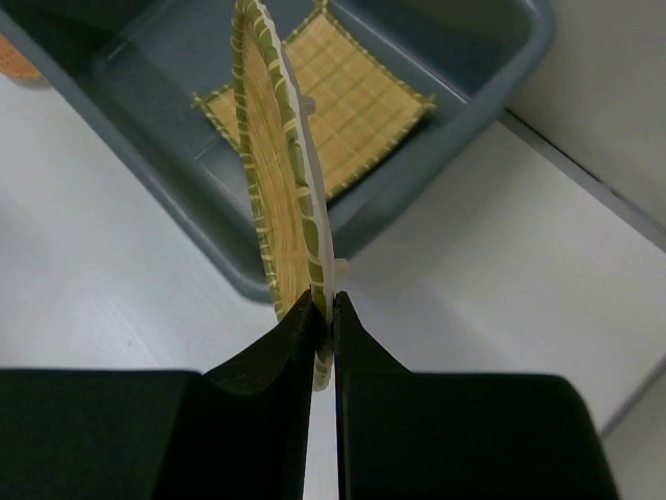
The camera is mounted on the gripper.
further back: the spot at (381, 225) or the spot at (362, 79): the spot at (362, 79)
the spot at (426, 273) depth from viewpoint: 460 millimeters
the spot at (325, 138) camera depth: 485 millimeters
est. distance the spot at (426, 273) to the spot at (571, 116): 235 millimeters
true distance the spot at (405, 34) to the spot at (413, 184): 267 millimeters
